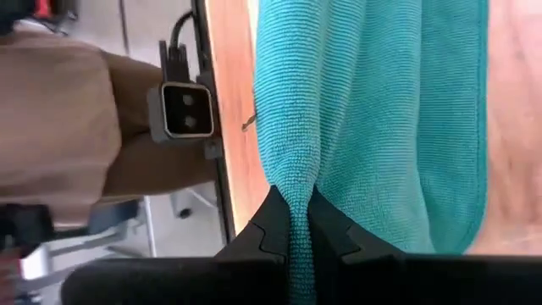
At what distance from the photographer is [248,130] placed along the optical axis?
0.747ft

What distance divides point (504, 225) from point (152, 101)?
244 millimetres

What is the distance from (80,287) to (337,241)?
49 mm

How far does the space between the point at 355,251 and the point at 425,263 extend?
1.00 inches

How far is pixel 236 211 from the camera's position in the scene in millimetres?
245

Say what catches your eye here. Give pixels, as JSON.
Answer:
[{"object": "towel", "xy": [372, 110]}]

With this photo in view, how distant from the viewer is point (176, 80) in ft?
0.752

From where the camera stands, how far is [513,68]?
128mm

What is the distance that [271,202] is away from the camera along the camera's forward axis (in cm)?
8.8

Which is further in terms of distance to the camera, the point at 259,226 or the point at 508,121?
the point at 508,121

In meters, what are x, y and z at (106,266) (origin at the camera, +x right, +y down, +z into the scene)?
(-0.020, 0.014, 0.033)

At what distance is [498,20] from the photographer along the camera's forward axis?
12.7cm

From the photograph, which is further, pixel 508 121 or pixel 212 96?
pixel 212 96

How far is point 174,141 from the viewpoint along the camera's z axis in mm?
223

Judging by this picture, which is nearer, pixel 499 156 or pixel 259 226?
pixel 259 226

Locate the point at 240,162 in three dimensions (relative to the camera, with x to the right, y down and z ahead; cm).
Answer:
(-2.7, 0.7, 23.8)

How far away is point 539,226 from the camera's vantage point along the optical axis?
12.9 cm
